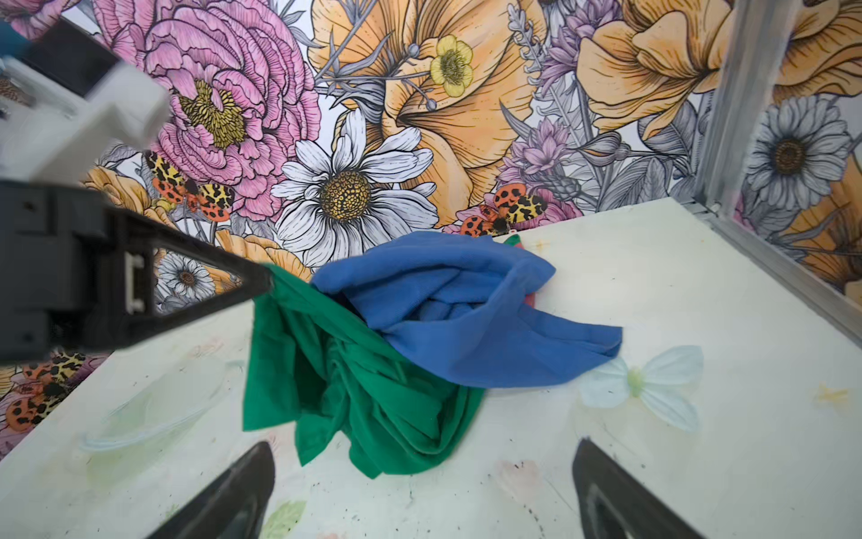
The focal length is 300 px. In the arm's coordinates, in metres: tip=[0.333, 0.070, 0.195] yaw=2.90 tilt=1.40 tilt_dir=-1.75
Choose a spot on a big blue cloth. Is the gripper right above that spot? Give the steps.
Big blue cloth: at (435, 289)
Where the gripper would land: below the picture
Gap right in the picture ≈ -0.012 m
Gap up in the picture ≈ 0.186 m
Picture right, in the arm's axes = (cos(yaw), sin(yaw)) = (cos(2.90), sin(2.90)) = (-0.971, 0.239)
Picture up, in the arm's axes = (-sin(yaw), cos(yaw)) = (-0.239, -0.971)
Move = gap right · picture right + gap up · picture up = -0.012 · (-0.971, 0.239) + 0.186 · (-0.239, -0.971) = (-0.033, -0.183) m
Target = tip + move = (0.333, 0.070) + (-0.033, -0.183) = (0.300, -0.113) m
Length of the move = √((-0.033)² + (-0.183)²) = 0.186 m
Lined up (within 0.02 m)? 0.186 ≥ 0.02, so no
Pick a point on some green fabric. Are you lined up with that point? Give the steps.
Green fabric: at (330, 378)
Where the gripper would land: below the picture
Gap right in the picture ≈ -0.114 m
Gap up in the picture ≈ 0.119 m
Picture right, in the arm's axes = (cos(yaw), sin(yaw)) = (cos(2.90), sin(2.90)) = (-0.971, 0.239)
Picture up, in the arm's axes = (-sin(yaw), cos(yaw)) = (-0.239, -0.971)
Move = gap right · picture right + gap up · picture up = -0.114 · (-0.971, 0.239) + 0.119 · (-0.239, -0.971) = (0.082, -0.143) m
Target = tip + move = (0.333, 0.070) + (0.082, -0.143) = (0.415, -0.073) m
Length of the move = √(0.082² + (-0.143)²) = 0.165 m
Lined up (within 0.02 m)? 0.165 ≥ 0.02, so no
